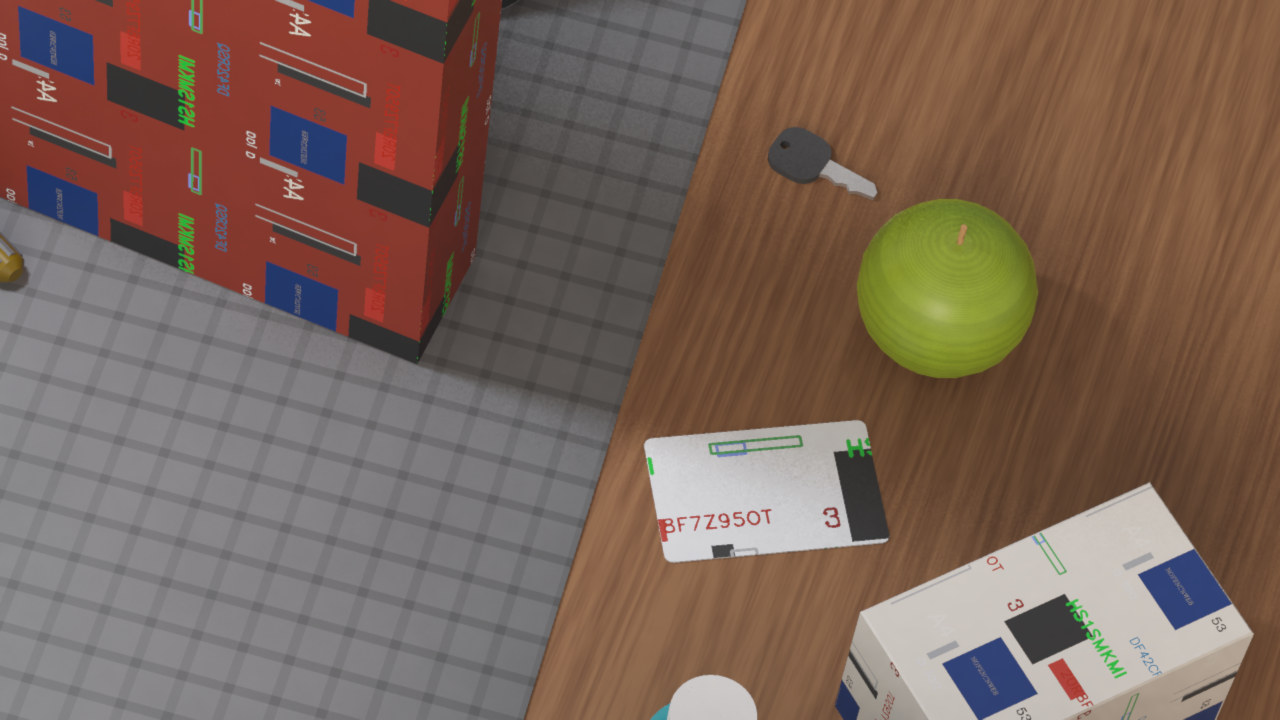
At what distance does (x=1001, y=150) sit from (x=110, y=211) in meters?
0.357

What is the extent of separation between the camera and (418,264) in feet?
5.161

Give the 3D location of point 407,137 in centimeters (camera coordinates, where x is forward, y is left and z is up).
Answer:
(151.1, 8.2, 7.9)

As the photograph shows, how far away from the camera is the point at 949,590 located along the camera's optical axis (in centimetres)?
151.5

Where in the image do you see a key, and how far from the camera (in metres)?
[813, 162], 1.695 metres

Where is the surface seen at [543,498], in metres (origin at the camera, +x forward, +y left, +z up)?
(1.603, 0.036, -0.052)

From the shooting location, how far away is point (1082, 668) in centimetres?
150.3

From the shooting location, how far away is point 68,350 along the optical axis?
161.9cm

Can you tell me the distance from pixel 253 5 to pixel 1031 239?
36.2cm

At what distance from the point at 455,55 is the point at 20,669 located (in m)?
0.277

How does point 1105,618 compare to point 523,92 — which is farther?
point 523,92

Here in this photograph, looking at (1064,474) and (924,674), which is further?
(1064,474)

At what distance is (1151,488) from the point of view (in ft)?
5.072

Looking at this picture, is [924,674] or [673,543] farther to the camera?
[673,543]

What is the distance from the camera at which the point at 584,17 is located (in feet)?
5.661

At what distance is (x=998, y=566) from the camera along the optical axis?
59.94 inches

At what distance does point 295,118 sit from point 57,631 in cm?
20.7

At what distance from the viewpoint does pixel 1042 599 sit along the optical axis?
1517mm
